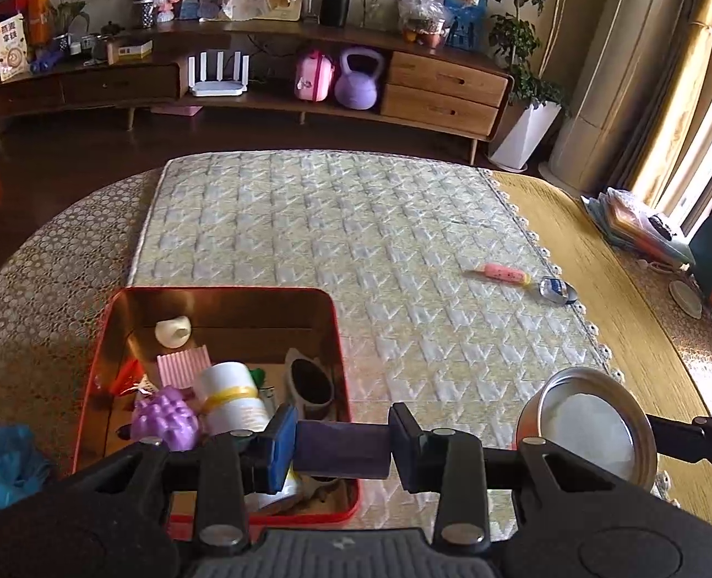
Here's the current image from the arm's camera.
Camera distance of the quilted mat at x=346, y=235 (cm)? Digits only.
48.3
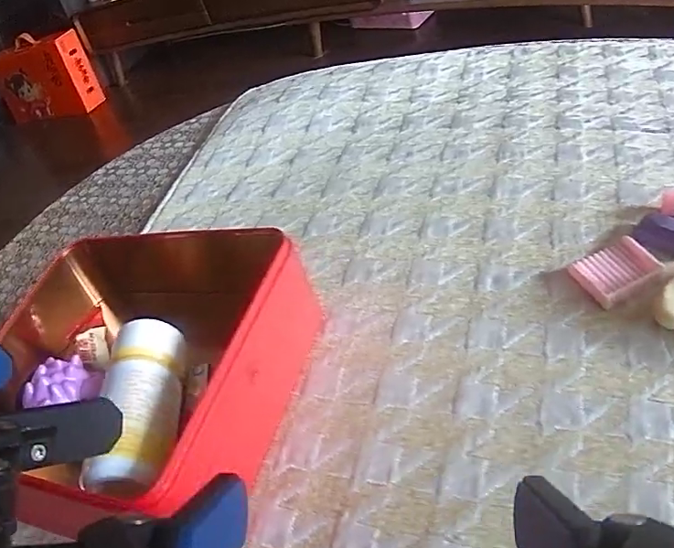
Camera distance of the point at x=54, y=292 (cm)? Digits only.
43.7
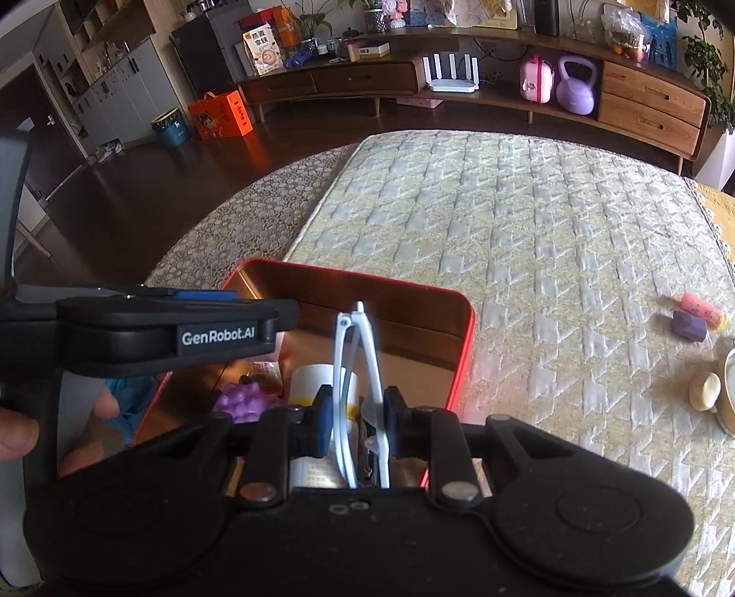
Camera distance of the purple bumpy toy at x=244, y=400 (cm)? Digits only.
19.9
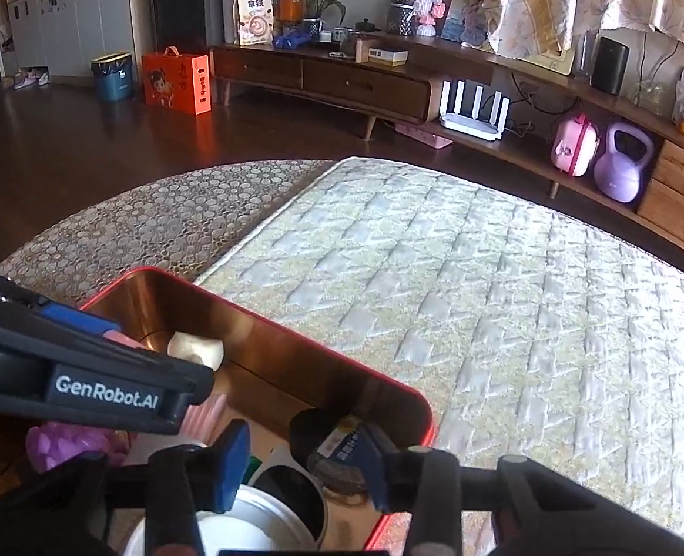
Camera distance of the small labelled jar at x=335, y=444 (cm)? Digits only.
19.4
